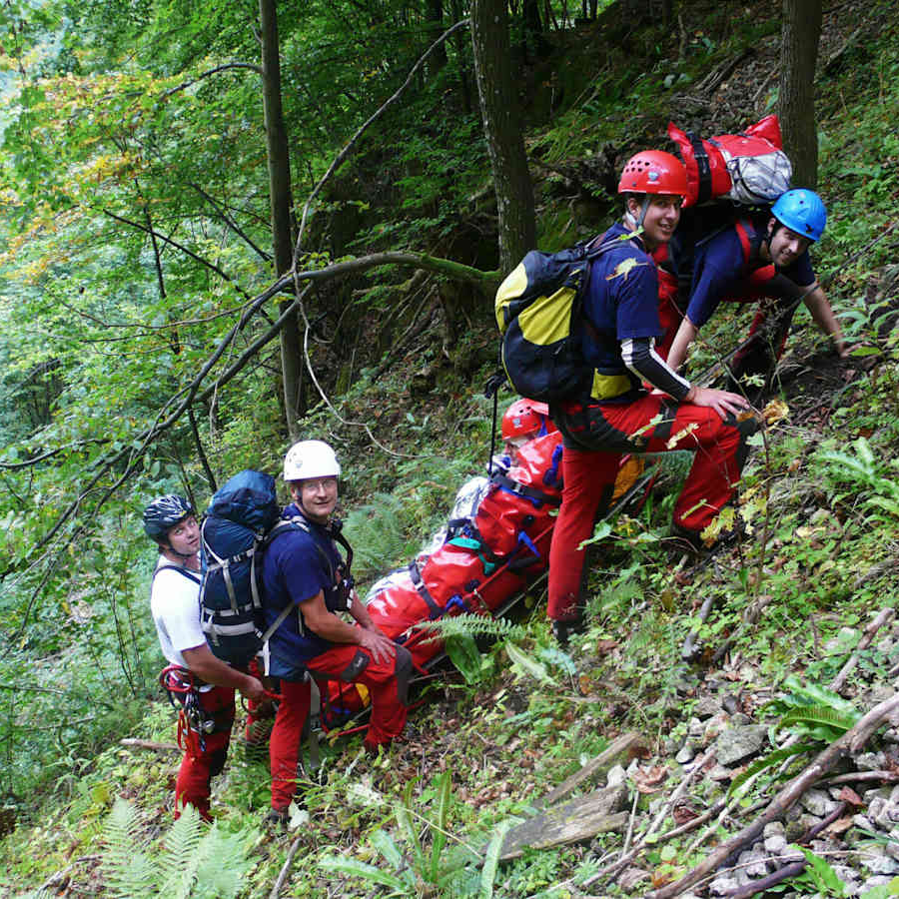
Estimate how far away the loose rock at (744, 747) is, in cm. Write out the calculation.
Endpoints: (714, 756), (768, 727)
Real size: about 21.7 cm
Size in pixels = sqrt((768 - 714)^2 + (756 - 727)^2) = 61 px
Focal length: about 810 px
Depth = focal length * real size / size in pixels = 810 * 21.7 / 61 = 288.1 cm
